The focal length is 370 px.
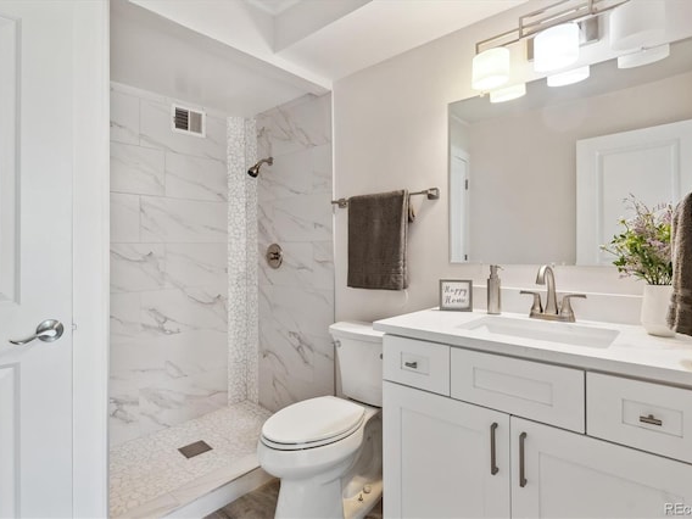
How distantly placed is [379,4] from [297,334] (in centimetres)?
183

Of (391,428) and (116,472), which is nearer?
(391,428)

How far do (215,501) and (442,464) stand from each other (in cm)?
115

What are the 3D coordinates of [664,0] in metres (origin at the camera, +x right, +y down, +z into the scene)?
(1.05, -0.85, 1.21)

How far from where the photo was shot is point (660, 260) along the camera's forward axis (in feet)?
3.66

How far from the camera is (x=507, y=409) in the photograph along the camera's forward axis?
1.04 meters

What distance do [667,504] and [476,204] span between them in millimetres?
1164

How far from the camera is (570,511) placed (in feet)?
3.06

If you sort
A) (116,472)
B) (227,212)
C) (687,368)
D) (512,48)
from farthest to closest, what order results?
(227,212) > (116,472) > (512,48) > (687,368)

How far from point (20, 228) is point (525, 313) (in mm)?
1765

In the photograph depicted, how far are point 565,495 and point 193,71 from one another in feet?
8.05

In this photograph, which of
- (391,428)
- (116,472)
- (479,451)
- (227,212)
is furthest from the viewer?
(227,212)

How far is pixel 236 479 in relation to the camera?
1.80 metres

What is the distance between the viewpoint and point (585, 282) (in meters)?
1.36

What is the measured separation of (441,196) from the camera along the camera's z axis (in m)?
1.75

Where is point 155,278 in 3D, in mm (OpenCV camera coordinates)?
(-1208, 120, 2392)

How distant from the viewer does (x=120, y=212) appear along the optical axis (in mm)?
2246

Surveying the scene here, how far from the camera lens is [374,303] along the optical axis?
79.6 inches

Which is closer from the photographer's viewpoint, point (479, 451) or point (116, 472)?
point (479, 451)

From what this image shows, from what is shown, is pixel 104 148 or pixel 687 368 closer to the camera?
pixel 687 368

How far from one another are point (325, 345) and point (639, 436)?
1607 millimetres

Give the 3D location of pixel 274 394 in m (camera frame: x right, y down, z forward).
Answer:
(-0.49, 0.93, 2.58)

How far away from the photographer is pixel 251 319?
277cm
